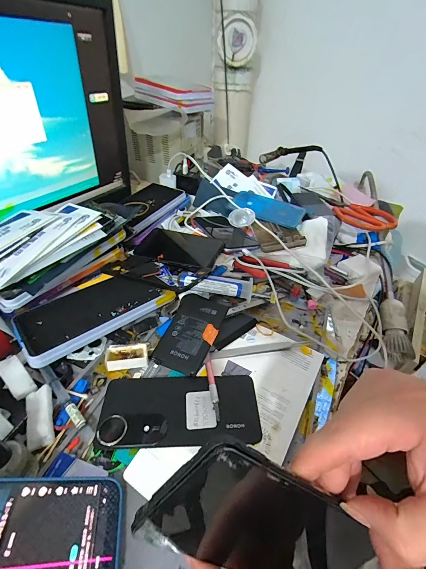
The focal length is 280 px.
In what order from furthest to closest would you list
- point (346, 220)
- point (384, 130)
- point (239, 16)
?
point (384, 130) → point (239, 16) → point (346, 220)

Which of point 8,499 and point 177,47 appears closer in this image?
point 8,499

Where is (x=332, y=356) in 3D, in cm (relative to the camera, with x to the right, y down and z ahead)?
(15.5, 9.4, 36.1)

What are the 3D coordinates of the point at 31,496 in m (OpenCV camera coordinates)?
(-0.139, 0.162, 0.213)

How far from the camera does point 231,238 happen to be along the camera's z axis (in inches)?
23.17

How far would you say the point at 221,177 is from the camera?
634 mm

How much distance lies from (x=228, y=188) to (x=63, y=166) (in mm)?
326

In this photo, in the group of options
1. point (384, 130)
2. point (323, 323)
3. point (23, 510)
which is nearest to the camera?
point (23, 510)

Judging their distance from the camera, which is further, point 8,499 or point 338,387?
point 338,387

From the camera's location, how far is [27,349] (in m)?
0.30

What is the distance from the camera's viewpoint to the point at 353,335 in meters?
0.39

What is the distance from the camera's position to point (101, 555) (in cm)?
20.1

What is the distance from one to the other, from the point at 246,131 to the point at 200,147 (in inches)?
11.26

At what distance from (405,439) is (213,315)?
0.25 meters

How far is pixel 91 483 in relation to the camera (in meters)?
0.23

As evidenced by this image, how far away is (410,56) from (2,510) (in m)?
0.83

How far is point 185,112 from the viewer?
1.941 feet

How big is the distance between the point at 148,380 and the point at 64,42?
1.490ft

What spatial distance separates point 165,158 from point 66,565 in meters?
0.71

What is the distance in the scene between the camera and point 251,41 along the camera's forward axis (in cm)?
70.7

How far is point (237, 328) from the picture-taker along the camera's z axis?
0.38 m

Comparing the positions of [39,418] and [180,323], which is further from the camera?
[180,323]

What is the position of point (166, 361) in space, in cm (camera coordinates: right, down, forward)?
(-5.6, 9.3, 33.7)
